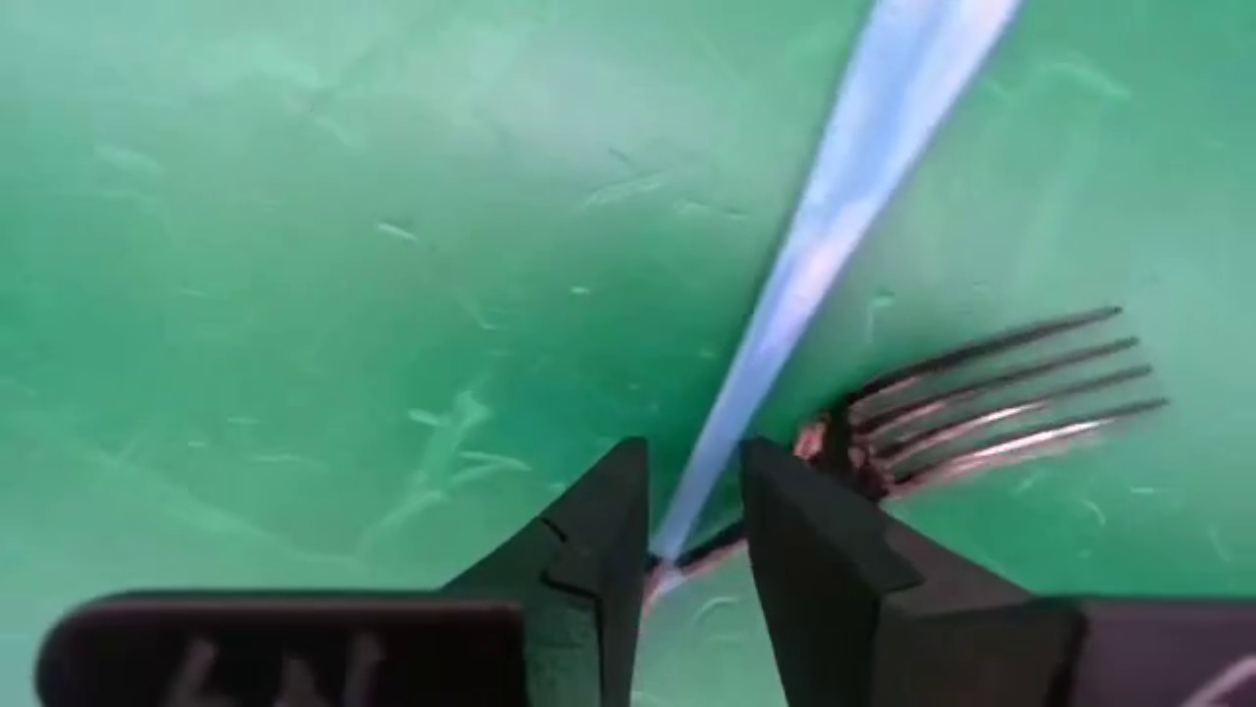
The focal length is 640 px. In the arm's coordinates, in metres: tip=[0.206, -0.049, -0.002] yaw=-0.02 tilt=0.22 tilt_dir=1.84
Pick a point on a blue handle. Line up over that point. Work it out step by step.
Blue handle: at (844, 177)
Going straight down, the gripper lands at: (695, 452)
Offset right in the picture ≈ 0.025 m
Offset up in the picture ≈ 0.049 m
Picture right, in the arm's axes = (cos(yaw), sin(yaw)) = (cos(-0.02), sin(-0.02)) = (1.000, -0.020)
Picture up, in the arm's axes = (-sin(yaw), cos(yaw)) = (0.020, 1.000)
Move = offset right × picture right + offset up × picture up = 0.025 × (1.000, -0.020) + 0.049 × (0.020, 1.000) = (0.026, 0.049) m
New position = tip + move = (0.206, -0.049) + (0.026, 0.049) = (0.232, 0.000) m
Distance to move = √(0.026² + 0.049²) = 0.055 m
Already lined up (within 0.02 m)? 0.055 ≥ 0.02, so no
